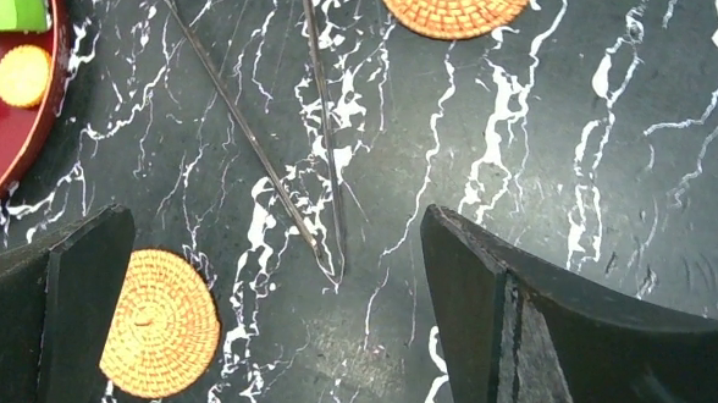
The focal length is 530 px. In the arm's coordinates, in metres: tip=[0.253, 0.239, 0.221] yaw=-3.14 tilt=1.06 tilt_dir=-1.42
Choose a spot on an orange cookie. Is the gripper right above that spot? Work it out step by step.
Orange cookie: at (25, 66)
Where the gripper would land: (362, 233)
Offset right in the picture ≈ -0.252 m
Offset up in the picture ≈ 0.127 m
Picture right, in the arm's axes = (cos(yaw), sin(yaw)) = (cos(-3.14), sin(-3.14)) = (-1.000, -0.002)
Picture up, in the arm's axes = (-sin(yaw), cos(yaw)) = (0.002, -1.000)
Move = offset right × picture right + offset up × picture up = -0.252 × (-1.000, -0.002) + 0.127 × (0.002, -1.000) = (0.252, -0.126) m
Goal = tip + move = (0.253, 0.239) + (0.252, -0.126) = (0.505, 0.113) m
Length of the move = √(0.252² + (-0.126)²) = 0.282 m
Lined up (within 0.02 m)? 0.282 ≥ 0.02, so no
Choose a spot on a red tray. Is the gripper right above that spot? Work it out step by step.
Red tray: at (4, 133)
Where the gripper would land: (362, 233)
Offset right in the picture ≈ -0.276 m
Offset up in the picture ≈ 0.079 m
Picture right, in the arm's axes = (cos(yaw), sin(yaw)) = (cos(-3.14), sin(-3.14)) = (-1.000, -0.002)
Picture up, in the arm's axes = (-sin(yaw), cos(yaw)) = (0.002, -1.000)
Move = offset right × picture right + offset up × picture up = -0.276 × (-1.000, -0.002) + 0.079 × (0.002, -1.000) = (0.276, -0.078) m
Goal = tip + move = (0.253, 0.239) + (0.276, -0.078) = (0.529, 0.161) m
Length of the move = √(0.276² + (-0.078)²) = 0.287 m
Lined up (within 0.02 m)? 0.287 ≥ 0.02, so no
